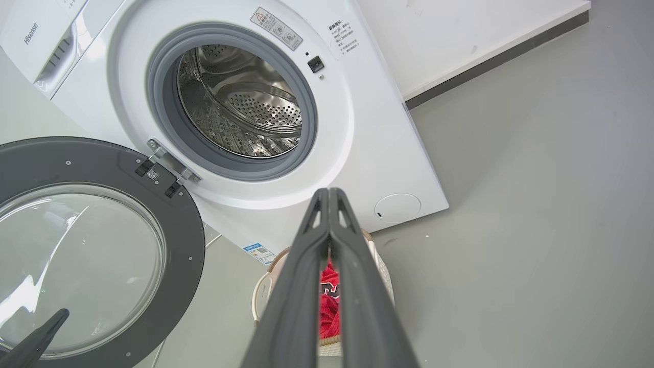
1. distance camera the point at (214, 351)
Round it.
0.77m
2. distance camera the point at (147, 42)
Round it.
0.43m
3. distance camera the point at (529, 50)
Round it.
0.89m
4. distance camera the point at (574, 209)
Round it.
0.49m
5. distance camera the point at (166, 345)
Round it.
0.93m
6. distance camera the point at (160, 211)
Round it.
0.54m
